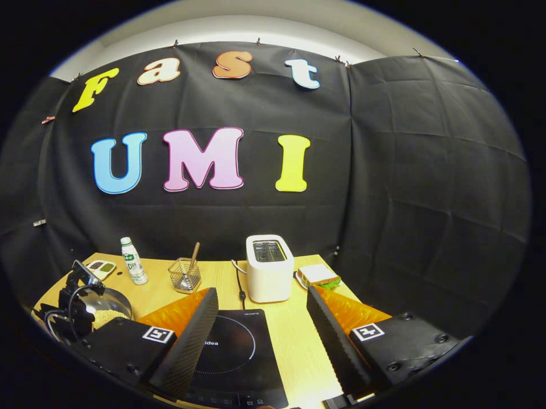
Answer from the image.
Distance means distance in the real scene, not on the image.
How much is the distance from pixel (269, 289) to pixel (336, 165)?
about 81.1 centimetres

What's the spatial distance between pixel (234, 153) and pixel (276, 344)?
about 83.9 centimetres

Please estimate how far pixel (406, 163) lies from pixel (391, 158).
about 9.5 centimetres

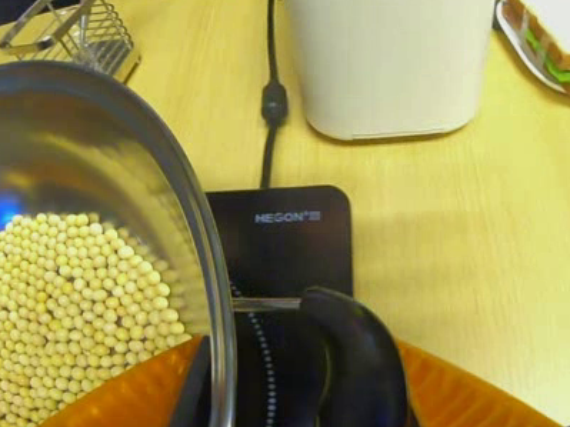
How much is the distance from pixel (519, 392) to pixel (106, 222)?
about 23.3 centimetres

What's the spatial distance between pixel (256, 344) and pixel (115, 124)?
about 11.4 centimetres

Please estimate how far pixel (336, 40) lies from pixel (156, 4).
about 36.7 centimetres

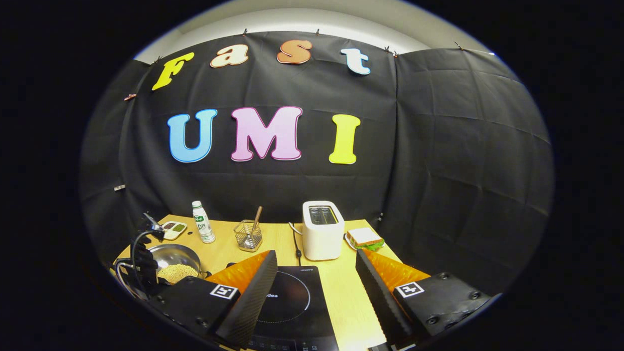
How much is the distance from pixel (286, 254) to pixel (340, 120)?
about 81.1 centimetres

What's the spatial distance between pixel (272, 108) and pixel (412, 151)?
about 86.8 centimetres

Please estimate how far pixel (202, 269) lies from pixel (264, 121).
about 82.0 centimetres

